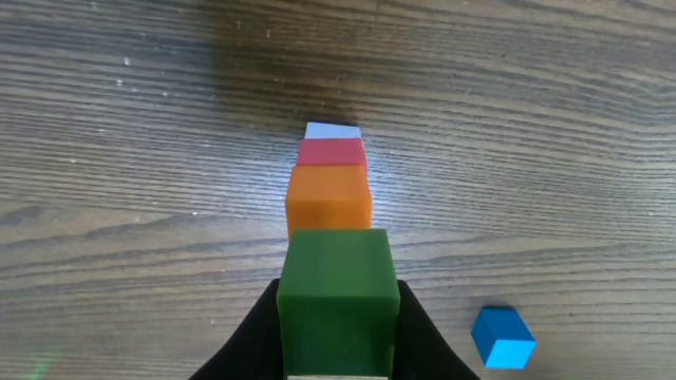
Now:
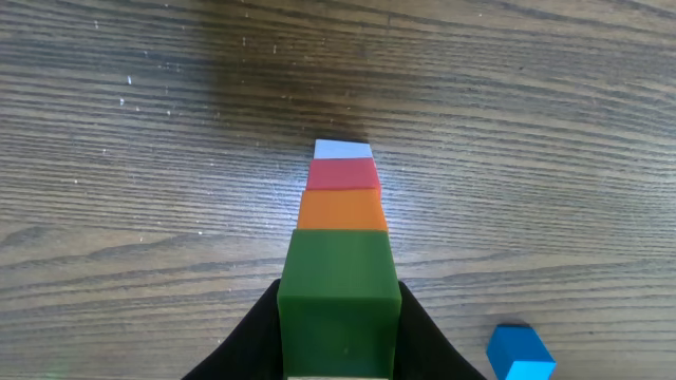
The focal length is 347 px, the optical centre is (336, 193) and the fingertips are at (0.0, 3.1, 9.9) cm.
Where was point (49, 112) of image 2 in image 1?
[47, 92]
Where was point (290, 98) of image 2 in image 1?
[283, 82]
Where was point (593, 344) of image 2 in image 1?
[573, 326]
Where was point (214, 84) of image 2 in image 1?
[210, 67]
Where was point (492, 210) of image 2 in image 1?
[477, 194]
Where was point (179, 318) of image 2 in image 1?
[173, 298]
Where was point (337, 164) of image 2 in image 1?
[326, 142]
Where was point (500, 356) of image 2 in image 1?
[484, 336]
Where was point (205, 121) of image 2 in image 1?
[200, 103]
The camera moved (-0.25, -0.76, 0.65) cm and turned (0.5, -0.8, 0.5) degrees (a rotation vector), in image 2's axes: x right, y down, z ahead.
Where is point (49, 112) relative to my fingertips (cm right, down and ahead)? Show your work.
In image 1: (47, 92)
Lens distortion: small
Without the rotation = (47, 92) rotated by (-0.5, 0.8, -0.5) degrees = (55, 99)
Disparity in y = 99 − 112 = -13 px
Pixels from centre = 99 − 193 = -94 px
Depth = (focal length × move down − pixels from centre × move ahead) ÷ disparity = (347 × (-0.76) − (-94) × 0.65) ÷ (-13) = (-263.72 − (-61.1)) ÷ (-13) = -202.62 ÷ (-13) = 15.6 cm
Right of the camera ≈ -13.1 cm
Down from the camera ≈ -3.7 cm
Offset = (right, down, depth) − fingertips = (-13.1, -3.7, 15.6) − (0.0, 3.1, 9.9) = (-13.1, -6.8, 5.7) cm
Between the fingers? no
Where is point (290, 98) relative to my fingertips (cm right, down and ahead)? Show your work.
In image 1: (283, 82)
Lens distortion: small
Without the rotation = (283, 82) rotated by (-0.5, 0.8, -0.5) degrees = (287, 86)
Disparity in y = 86 − 98 = -12 px
Pixels from centre = 86 − 193 = -107 px
Depth = (focal length × move down − pixels from centre × move ahead) ÷ disparity = (347 × (-0.76) − (-107) × 0.65) ÷ (-12) = (-263.72 − (-69.55)) ÷ (-12) = -194.17 ÷ (-12) = 16.2 cm
Right of the camera = (x − centre x) × depth ÷ focal length = (290 − 336) × 16.2 ÷ 347 = -2.1 cm
Down from the camera = (y − centre y) × depth ÷ focal length = (98 − 193) × 16.2 ÷ 347 = -4.4 cm
Offset = (right, down, depth) − fingertips = (-2.1, -4.4, 16.2) − (0.0, 3.1, 9.9) = (-2.1, -7.5, 6.3) cm
Between the fingers? no
